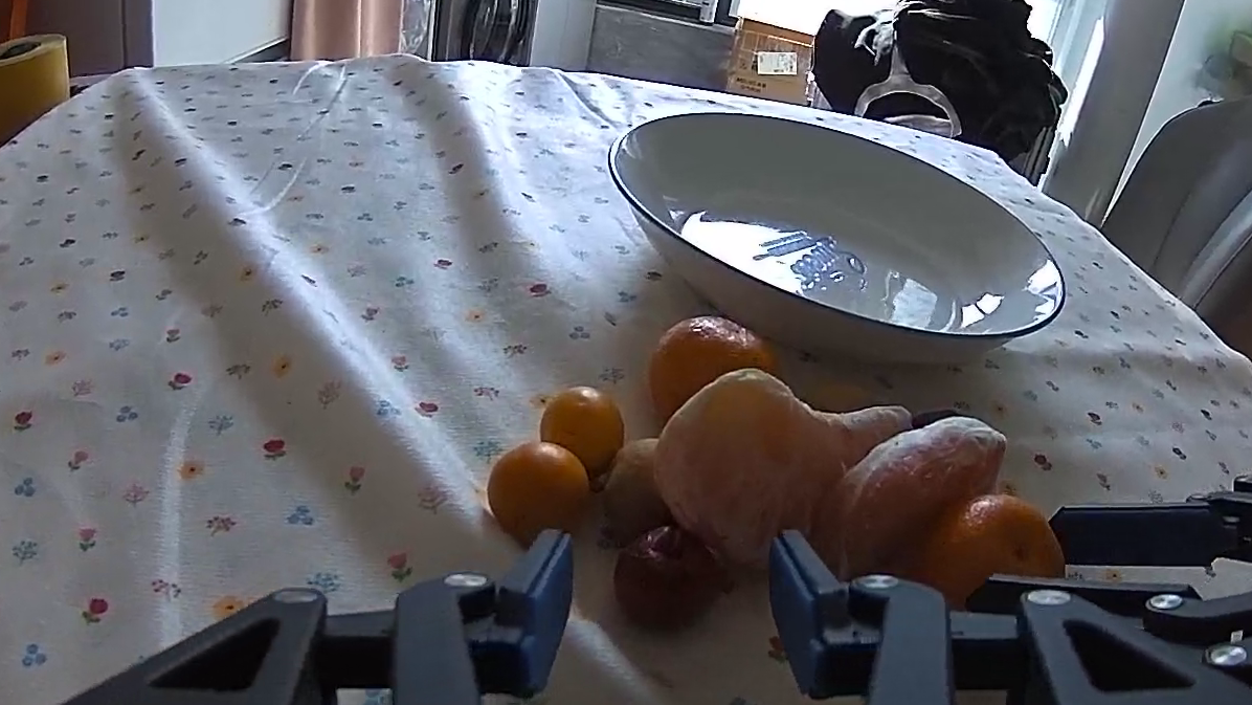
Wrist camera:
**Question:** Panning which way, right or left, would bring the white bowl @ 842,249 through the centre of the view before it exits?
**Answer:** right

**Question:** Sweeping your eyes across from the left edge, would the white bowl @ 842,249 be seen after or before the midpoint?
**Answer:** after

